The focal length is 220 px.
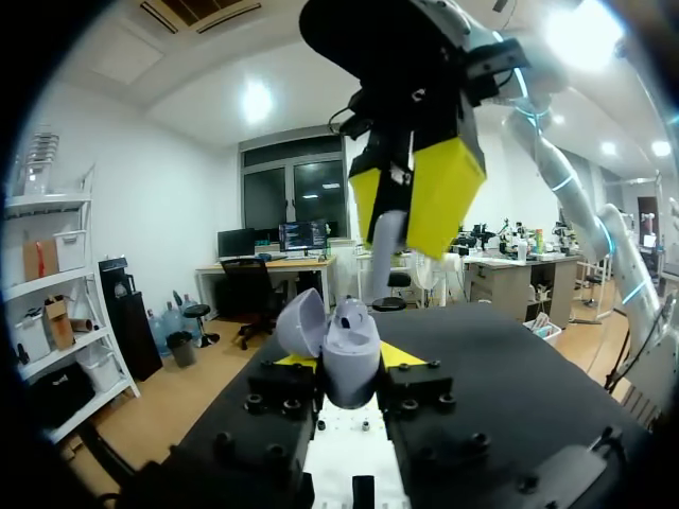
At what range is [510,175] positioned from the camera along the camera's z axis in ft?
7.19

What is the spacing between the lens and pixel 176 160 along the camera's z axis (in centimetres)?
181.8

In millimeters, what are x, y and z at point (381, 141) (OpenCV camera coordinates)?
(16, -59, 99)

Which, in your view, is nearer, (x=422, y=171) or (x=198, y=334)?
(x=422, y=171)

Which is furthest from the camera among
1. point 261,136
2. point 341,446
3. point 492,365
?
point 261,136

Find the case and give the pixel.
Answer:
[350,344]

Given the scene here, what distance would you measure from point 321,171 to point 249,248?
4.667 feet

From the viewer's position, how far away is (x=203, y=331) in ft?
6.28

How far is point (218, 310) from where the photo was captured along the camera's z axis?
262.1 centimetres

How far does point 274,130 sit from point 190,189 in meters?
1.37

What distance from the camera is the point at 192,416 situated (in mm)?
864

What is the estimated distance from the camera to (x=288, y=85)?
5.252 ft

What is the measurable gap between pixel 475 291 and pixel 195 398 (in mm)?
2231

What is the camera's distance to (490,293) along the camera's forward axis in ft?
4.35

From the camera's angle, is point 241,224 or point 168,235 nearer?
point 168,235

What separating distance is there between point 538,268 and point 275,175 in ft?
10.99

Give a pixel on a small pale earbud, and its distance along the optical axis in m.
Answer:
(389, 239), 0.073 m

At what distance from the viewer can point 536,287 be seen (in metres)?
1.30

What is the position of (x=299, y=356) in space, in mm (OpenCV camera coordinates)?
(-22, 43, 90)
